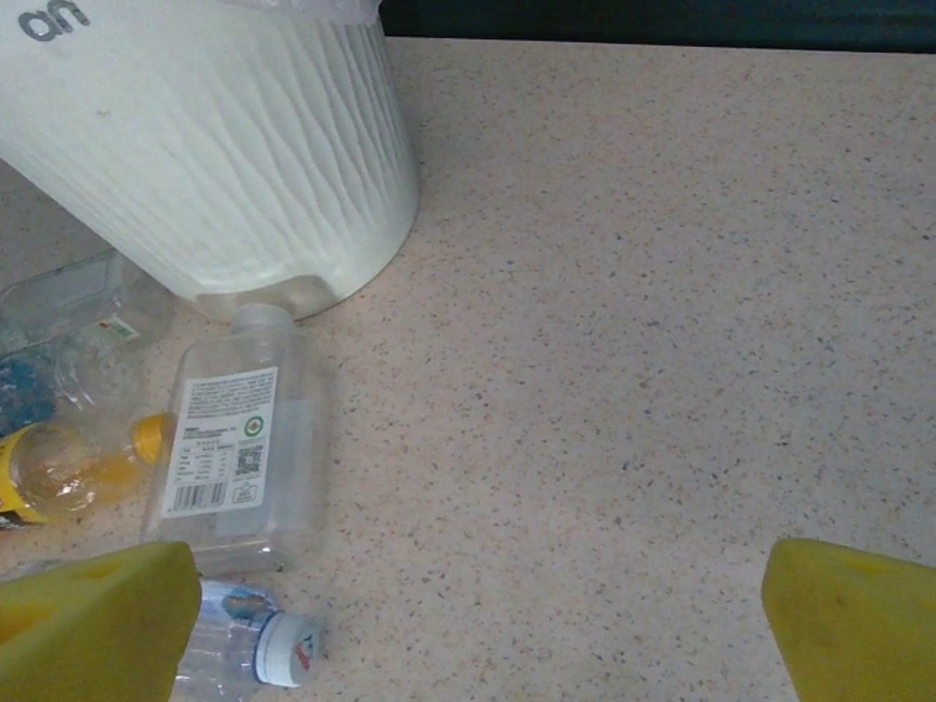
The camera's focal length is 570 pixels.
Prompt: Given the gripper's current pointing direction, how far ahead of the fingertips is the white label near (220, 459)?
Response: ~19.0 cm.

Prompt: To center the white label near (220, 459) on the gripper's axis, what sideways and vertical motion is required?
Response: 14.1 cm to the left; 11.9 cm down.

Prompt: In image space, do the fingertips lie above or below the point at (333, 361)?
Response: Below.

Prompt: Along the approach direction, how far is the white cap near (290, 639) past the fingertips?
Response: ~11.6 cm.

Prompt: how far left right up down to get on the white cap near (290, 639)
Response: 8.8 cm to the left; 17.0 cm down.

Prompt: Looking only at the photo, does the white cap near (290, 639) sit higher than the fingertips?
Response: No.

